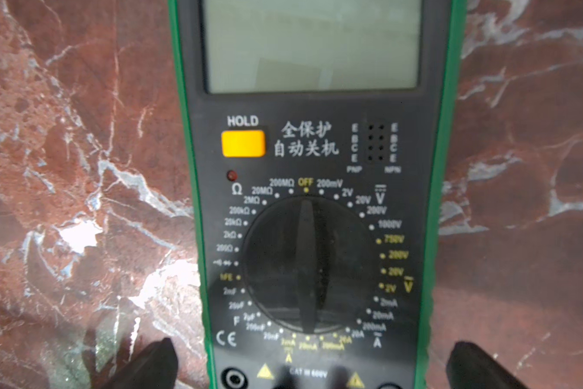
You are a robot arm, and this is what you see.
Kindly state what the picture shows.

The picture shows a digital multimeter with a green edge resting on a reddish-brown, marble-patterned surface.

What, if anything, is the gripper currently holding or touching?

Nothing, as far as can be seen.

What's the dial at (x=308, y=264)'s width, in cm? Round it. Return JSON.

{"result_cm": 4}

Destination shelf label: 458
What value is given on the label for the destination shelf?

458

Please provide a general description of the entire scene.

A dark digital multimeter with a green edge lies on a reddish-brown, marble-patterned surface with pale veins. It has a blank display, an orange HOLD button and a large black rotary selector surrounded by white and yellow markings. Dark, blurred gripper tips appear at the lower edge of the view on either side of it.

